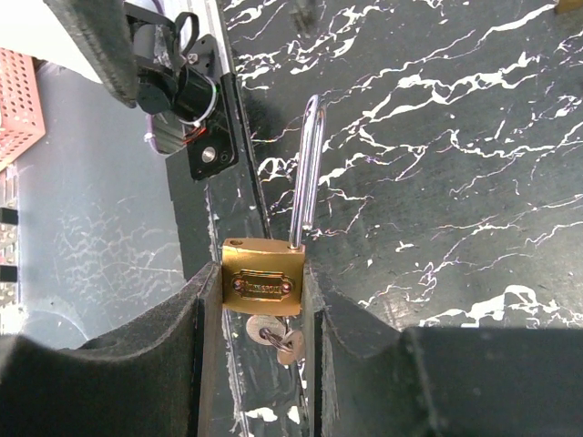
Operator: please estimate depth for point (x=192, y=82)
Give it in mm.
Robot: approx. 455 millimeters
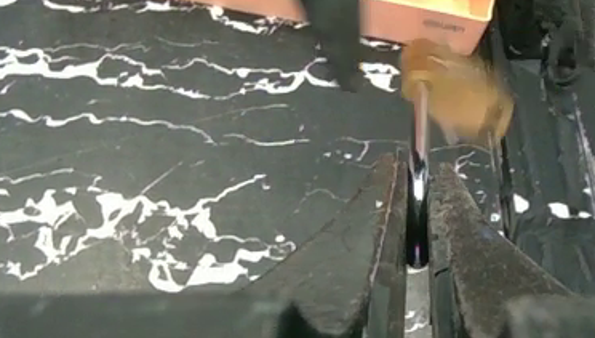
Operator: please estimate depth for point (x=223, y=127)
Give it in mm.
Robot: approx. 462 millimeters
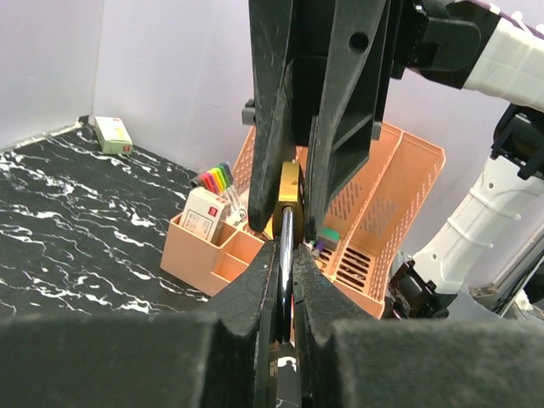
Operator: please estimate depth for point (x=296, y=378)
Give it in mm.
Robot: approx. 481 millimeters
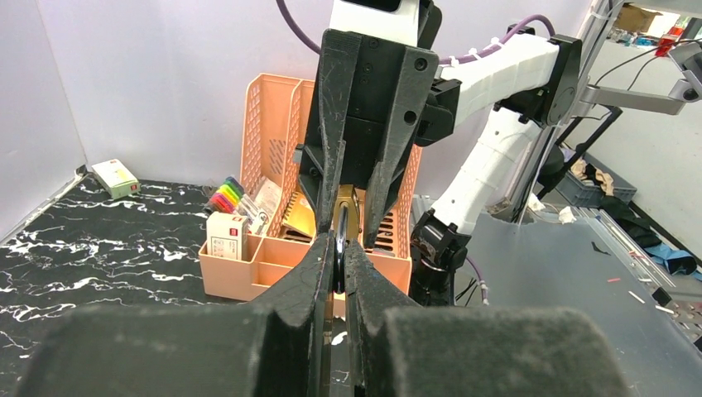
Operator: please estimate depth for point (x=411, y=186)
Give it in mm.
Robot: approx. 671 millimeters
